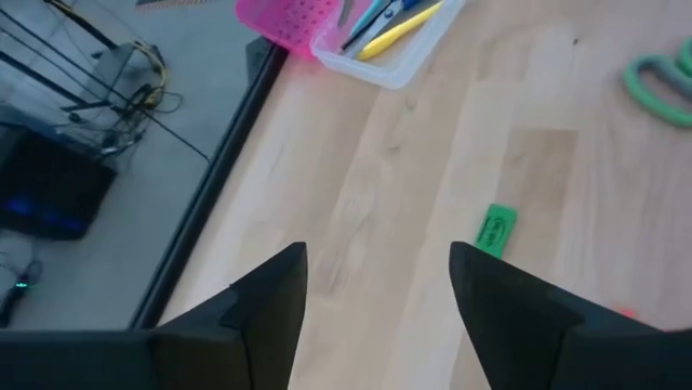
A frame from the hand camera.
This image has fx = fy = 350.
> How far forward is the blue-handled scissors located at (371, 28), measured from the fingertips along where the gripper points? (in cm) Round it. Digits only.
35
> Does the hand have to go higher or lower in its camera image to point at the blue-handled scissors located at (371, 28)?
up
